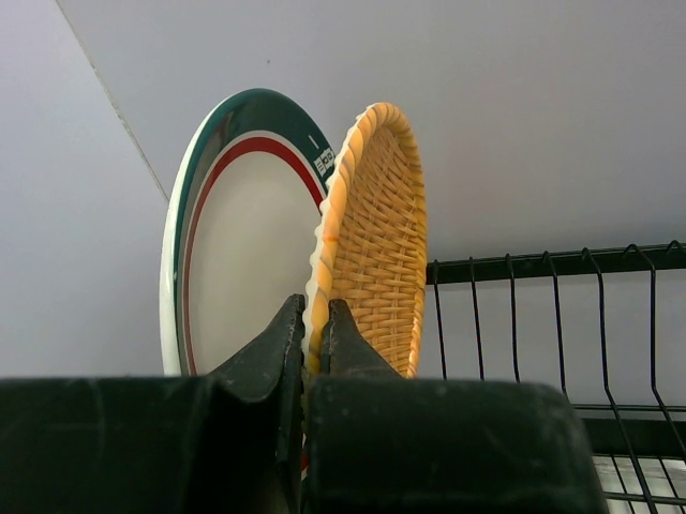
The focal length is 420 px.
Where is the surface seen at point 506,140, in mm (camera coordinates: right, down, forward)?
(98, -68, 238)

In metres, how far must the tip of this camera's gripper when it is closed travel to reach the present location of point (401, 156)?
0.096

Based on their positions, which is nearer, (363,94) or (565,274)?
(363,94)

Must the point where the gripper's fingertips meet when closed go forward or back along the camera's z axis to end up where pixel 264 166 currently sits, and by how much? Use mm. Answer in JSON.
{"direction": "forward", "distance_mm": 47}

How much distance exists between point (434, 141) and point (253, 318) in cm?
14.8

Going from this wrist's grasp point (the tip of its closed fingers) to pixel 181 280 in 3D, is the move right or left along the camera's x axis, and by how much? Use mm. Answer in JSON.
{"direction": "left", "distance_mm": 40}

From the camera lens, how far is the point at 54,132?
227 mm

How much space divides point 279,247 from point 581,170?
178mm

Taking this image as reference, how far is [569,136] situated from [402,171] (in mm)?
100

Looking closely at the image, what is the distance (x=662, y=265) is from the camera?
25.3cm

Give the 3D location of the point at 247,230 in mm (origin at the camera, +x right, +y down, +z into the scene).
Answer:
(-39, -13, 185)

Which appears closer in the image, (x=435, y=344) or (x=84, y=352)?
(x=84, y=352)

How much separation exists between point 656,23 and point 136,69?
0.271 meters

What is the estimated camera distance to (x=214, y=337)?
0.499 feet

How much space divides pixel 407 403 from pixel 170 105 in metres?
0.271

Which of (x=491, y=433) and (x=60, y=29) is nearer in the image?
(x=491, y=433)

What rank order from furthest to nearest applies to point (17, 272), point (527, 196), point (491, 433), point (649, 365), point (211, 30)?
point (649, 365) → point (527, 196) → point (211, 30) → point (17, 272) → point (491, 433)

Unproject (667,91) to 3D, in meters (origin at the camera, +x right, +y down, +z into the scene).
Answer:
(0.165, -0.084, 0.207)

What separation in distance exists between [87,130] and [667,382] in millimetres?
439

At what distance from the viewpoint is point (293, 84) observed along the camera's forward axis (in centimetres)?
23.9

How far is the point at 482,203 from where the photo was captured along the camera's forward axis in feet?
0.867

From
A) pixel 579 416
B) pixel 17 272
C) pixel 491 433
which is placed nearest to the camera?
pixel 491 433

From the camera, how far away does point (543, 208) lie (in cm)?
25.8

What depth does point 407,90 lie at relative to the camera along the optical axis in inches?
9.12

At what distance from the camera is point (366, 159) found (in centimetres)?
17.5

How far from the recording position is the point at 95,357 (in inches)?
9.63

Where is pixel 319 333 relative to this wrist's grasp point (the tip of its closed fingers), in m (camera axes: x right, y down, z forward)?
(0.001, 0.003, -0.035)
